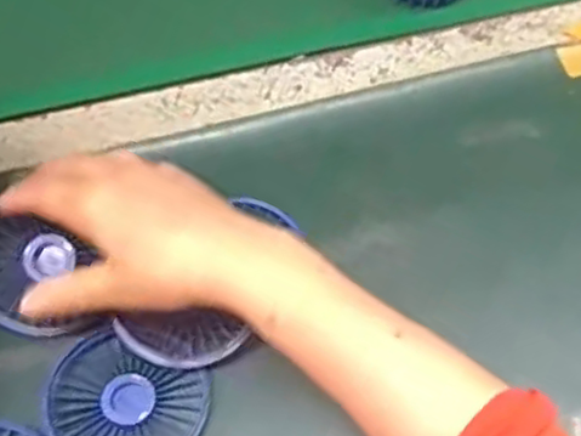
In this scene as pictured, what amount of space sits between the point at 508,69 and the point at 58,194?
0.30m

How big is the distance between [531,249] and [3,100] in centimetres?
40.5

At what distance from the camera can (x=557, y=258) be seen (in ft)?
1.68

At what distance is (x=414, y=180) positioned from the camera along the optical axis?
524mm

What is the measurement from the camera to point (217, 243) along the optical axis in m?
0.41

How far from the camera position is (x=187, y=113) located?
1.827 feet

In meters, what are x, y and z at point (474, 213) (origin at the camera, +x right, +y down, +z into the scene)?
(0.122, -0.003, 0.519)

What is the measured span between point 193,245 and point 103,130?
0.17 meters

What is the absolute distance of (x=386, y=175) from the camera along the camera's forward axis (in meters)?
0.52

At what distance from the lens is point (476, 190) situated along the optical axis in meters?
0.52

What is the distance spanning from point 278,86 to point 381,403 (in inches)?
9.43

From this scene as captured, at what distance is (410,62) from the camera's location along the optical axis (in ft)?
1.83

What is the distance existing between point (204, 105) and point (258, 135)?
0.05 metres

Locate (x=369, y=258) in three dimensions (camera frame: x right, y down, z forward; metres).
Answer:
(0.052, 0.026, 0.510)

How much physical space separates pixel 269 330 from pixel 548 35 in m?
0.31

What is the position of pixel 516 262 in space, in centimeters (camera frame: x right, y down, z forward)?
(14.8, 2.9, 51.2)

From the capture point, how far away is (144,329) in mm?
481

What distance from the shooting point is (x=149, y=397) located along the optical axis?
47.7cm
